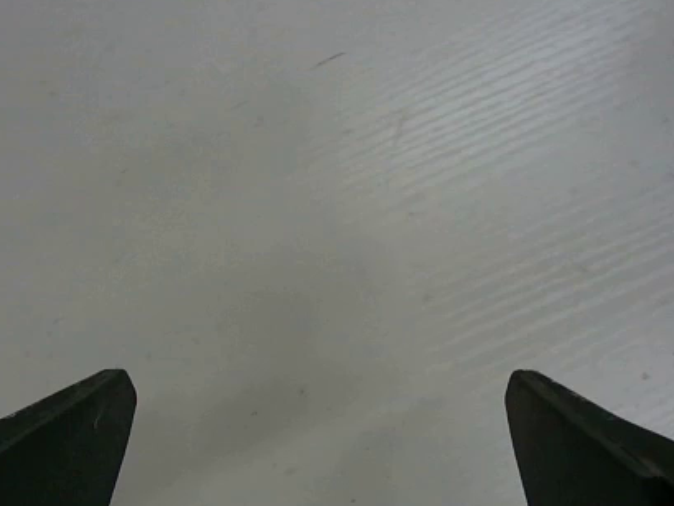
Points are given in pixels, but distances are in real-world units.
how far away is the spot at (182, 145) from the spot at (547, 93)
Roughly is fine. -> 5 in
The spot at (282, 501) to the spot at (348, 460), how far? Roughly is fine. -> 1 in
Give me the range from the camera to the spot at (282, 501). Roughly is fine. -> 9 in
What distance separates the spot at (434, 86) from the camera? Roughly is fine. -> 9 in
